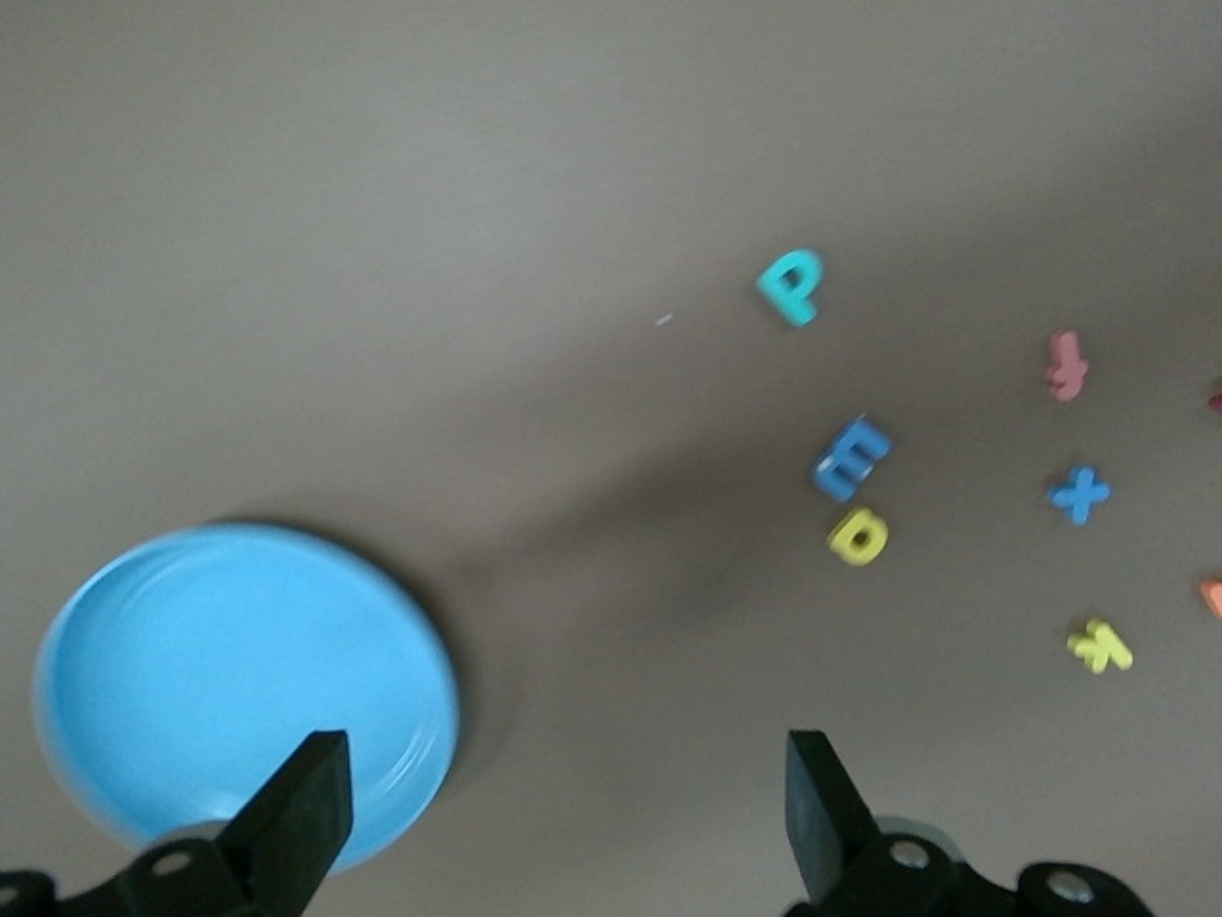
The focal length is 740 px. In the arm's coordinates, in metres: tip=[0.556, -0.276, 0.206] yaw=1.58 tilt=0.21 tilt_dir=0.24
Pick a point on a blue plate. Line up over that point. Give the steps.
Blue plate: at (226, 640)
Spot straight below the gripper: (573, 469)
Offset right in the image ≈ -0.178 m
Offset up in the image ≈ -0.080 m
Image right, in the arm's axes = (cos(yaw), sin(yaw)) = (cos(1.58), sin(1.58)) = (-0.009, 1.000)
Image up, in the arm's axes = (-sin(yaw), cos(yaw)) = (-1.000, -0.009)
Move = offset right × image right + offset up × image up = -0.178 × (-0.009, 1.000) + (-0.080) × (-1.000, -0.009) = (0.082, -0.177) m
Goal = tip + move = (0.556, -0.276) + (0.082, -0.177) = (0.638, -0.453) m
Distance to move = √(0.082² + (-0.177)²) = 0.195 m
Lined up to begin with (within 0.02 m)? 0.195 ≥ 0.02, so no
